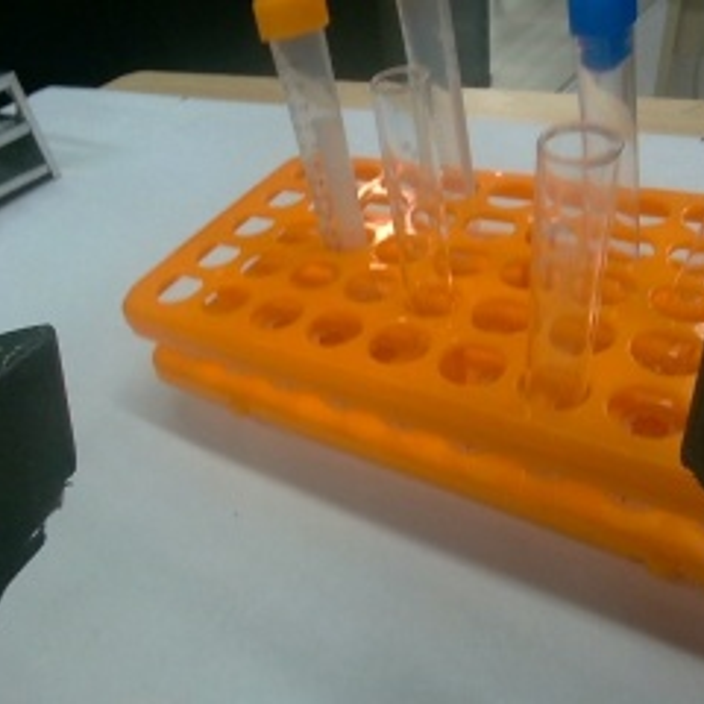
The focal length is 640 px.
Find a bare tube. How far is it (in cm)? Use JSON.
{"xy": [406, 142], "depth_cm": 17.3}
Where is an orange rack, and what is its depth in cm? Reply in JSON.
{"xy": [291, 335], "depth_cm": 19.6}
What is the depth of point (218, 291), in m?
0.225
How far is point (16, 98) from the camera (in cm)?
42.0
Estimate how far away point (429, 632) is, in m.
0.169
